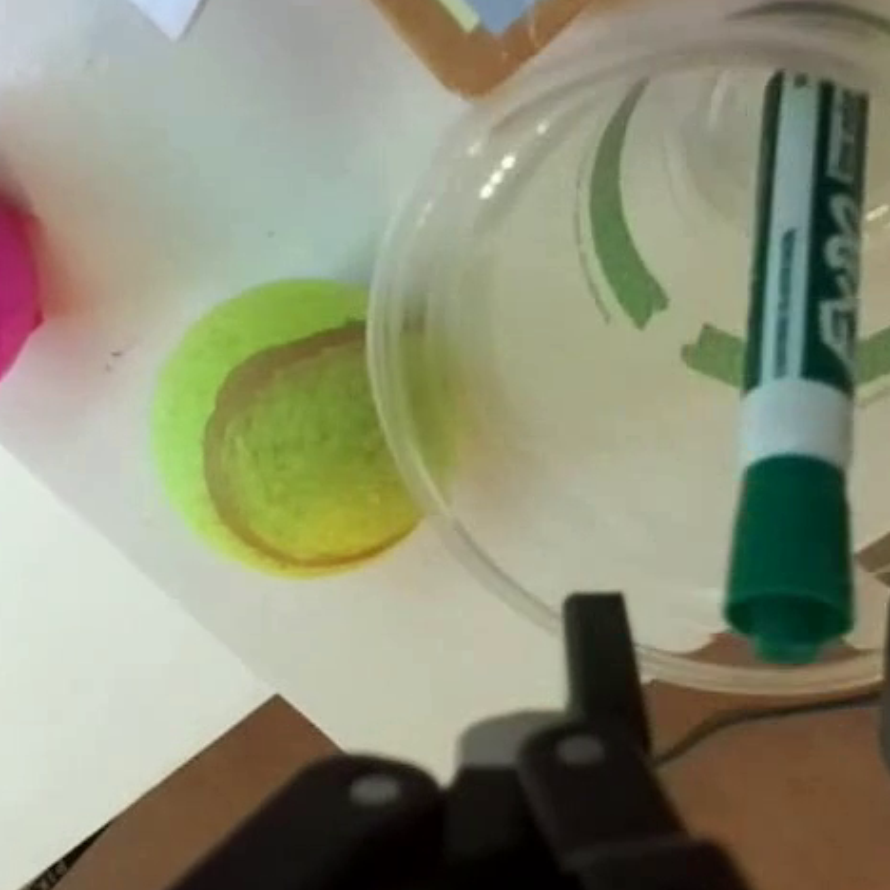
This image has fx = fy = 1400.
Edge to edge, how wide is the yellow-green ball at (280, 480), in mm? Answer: 45 mm or so.
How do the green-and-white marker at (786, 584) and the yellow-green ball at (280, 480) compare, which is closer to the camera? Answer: The green-and-white marker is closest.
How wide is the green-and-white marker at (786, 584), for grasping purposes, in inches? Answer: Somewhere near 0.6 in.
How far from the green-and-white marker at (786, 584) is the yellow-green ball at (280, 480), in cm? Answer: Around 12.3 cm, point to point.
